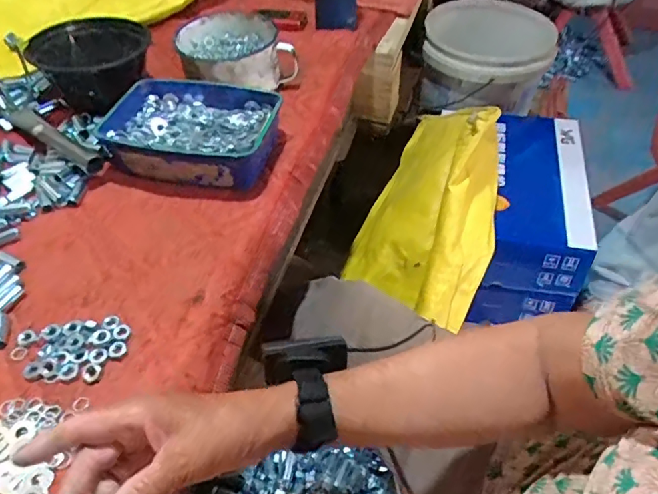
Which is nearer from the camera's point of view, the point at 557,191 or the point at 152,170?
the point at 152,170

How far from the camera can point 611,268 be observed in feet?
3.306

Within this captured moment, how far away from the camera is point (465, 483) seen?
1.793 feet

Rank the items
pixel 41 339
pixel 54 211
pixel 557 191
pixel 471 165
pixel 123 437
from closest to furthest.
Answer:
pixel 123 437 → pixel 41 339 → pixel 54 211 → pixel 471 165 → pixel 557 191

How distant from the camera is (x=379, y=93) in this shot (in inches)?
36.52

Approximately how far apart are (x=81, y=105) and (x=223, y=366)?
1.497 ft

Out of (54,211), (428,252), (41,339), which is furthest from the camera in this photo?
(428,252)

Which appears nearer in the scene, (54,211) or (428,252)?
(54,211)

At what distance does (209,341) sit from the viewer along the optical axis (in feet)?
1.655

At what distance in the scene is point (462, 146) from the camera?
0.783 meters

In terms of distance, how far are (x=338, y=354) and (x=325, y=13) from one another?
2.253 feet

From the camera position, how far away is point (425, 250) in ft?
2.933

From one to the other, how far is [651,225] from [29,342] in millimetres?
1005

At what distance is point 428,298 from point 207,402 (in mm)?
539

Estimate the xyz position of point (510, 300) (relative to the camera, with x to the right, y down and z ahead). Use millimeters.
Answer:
(345, 101, 993)

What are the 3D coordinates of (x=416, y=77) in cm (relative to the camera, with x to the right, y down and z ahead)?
(20.5, -39.9, 122.5)

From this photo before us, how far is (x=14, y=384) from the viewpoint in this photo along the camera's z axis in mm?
469

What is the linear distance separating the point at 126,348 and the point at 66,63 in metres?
0.458

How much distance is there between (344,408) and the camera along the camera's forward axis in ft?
1.250

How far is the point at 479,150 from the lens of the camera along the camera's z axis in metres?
0.812

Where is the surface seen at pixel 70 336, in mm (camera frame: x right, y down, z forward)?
(-244, 85, 493)

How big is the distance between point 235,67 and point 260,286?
311 mm

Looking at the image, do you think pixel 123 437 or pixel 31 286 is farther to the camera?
pixel 31 286
